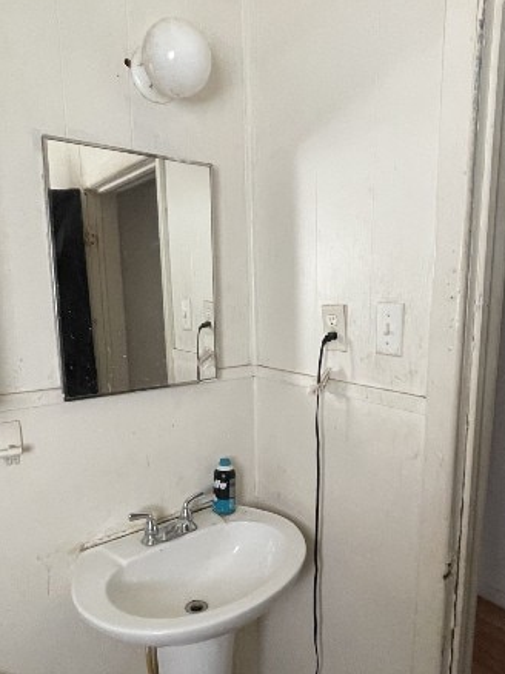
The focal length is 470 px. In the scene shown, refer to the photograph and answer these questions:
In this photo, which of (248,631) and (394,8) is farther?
(248,631)

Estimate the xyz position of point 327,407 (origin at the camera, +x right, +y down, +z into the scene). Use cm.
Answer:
(20, 19, 120)

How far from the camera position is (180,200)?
128cm

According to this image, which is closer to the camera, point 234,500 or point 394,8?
point 394,8

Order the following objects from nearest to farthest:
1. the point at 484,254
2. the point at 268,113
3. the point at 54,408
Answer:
the point at 484,254 < the point at 54,408 < the point at 268,113

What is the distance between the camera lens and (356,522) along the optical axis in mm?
1148

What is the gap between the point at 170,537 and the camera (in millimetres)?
1192

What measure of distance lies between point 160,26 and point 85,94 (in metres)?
0.22

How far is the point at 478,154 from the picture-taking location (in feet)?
2.90

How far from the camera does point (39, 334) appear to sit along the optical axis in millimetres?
1074

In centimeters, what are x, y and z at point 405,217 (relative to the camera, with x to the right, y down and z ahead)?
(32, -24, 100)

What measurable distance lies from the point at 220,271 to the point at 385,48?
0.65 m

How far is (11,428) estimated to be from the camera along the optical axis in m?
1.04

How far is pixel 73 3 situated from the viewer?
3.63 feet

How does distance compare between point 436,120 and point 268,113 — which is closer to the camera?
point 436,120

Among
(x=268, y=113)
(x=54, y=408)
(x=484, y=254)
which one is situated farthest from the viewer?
(x=268, y=113)

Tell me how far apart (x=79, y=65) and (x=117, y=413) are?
797 millimetres

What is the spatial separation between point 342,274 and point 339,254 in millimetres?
49

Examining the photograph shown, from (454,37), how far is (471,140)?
186 millimetres

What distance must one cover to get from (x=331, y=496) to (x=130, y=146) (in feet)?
3.35

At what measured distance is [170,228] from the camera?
4.17 ft

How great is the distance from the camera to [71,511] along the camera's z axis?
1.12 metres

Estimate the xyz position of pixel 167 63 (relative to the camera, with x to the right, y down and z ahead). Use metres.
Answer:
(-0.19, -0.59, 1.11)
